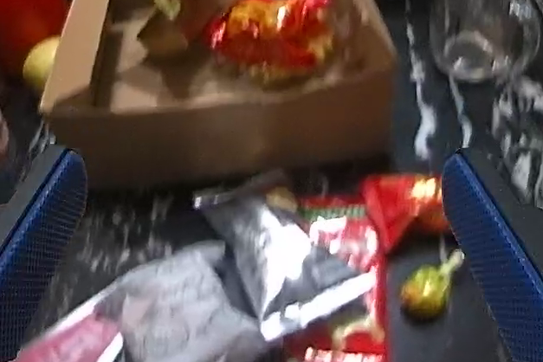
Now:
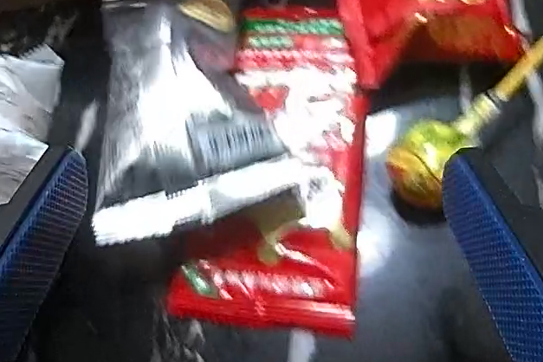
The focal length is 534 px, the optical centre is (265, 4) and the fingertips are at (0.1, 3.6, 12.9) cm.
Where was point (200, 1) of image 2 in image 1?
[274, 199]
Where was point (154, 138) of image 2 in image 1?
[286, 276]
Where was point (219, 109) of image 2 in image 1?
[319, 254]
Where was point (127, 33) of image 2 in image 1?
[240, 220]
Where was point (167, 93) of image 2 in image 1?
[284, 252]
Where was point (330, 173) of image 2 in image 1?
[369, 299]
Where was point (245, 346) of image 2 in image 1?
out of view
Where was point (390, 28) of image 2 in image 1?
[398, 215]
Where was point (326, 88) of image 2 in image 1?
[362, 249]
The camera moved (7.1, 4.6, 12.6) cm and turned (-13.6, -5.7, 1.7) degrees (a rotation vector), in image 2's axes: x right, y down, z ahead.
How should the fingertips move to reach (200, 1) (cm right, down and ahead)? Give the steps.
Same point in image 1: (274, 199)
Lens distortion: small
Without the rotation = (274, 199) rotated by (13.6, 5.7, -1.7) degrees = (329, 64)
Shift in x = 329 − 200 = 129 px
Pixels from centre = 329 − 265 = 64 px
Depth = (focal length × move right − pixels from centre × move ahead) ÷ shift = (534 × 7.1 − 64 × 12.6) ÷ 129 = (3791.4 − 806.4) ÷ 129 = 2985 ÷ 129 = 23.1 cm
Right of the camera = (x − centre x) × depth ÷ focal length = (200 − 265) × 23.1 ÷ 534 = -2.8 cm
Down from the camera = (y − centre y) × depth ÷ focal length = (1 − 4) × 23.1 ÷ 534 = -0.1 cm
From the fingertips = (right, down, depth) − fingertips = (-2.8, -0.1, 23.1) − (0.1, 3.6, 12.9) = (-2.9, -3.7, 10.2) cm
Is that point where the fingertips would close? no
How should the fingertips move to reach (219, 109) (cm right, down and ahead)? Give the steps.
Same point in image 1: (319, 254)
Lens distortion: large, but it has little effect on this depth
Without the rotation = (319, 254) rotated by (13.6, 5.7, -1.7) degrees = (373, 113)
Shift in x = 373 − 219 = 154 px
Pixels from centre = 373 − 265 = 108 px
Depth = (focal length × move right − pixels from centre × move ahead) ÷ shift = (534 × 7.1 − 108 × 12.6) ÷ 154 = (3791.4 − 1360.8) ÷ 154 = 2430.6 ÷ 154 = 15.8 cm
Right of the camera = (x − centre x) × depth ÷ focal length = (219 − 265) × 15.8 ÷ 534 = -1.4 cm
Down from the camera = (y − centre y) × depth ÷ focal length = (109 − 4) × 15.8 ÷ 534 = 3.1 cm
From the fingertips = (right, down, depth) − fingertips = (-1.4, 3.1, 15.8) − (0.1, 3.6, 12.9) = (-1.5, -0.5, 2.9) cm
Is that point where the fingertips would close? no
